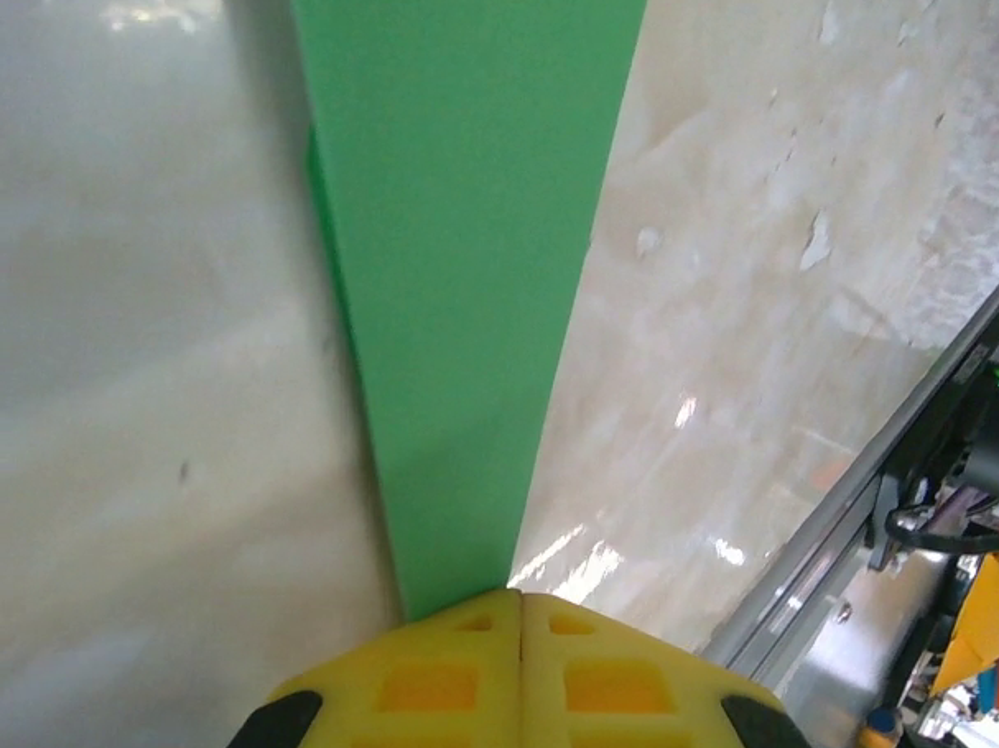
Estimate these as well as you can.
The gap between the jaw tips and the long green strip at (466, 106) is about 2.7 inches.
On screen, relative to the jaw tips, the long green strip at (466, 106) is higher.
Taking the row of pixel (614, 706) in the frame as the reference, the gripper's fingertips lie above it.
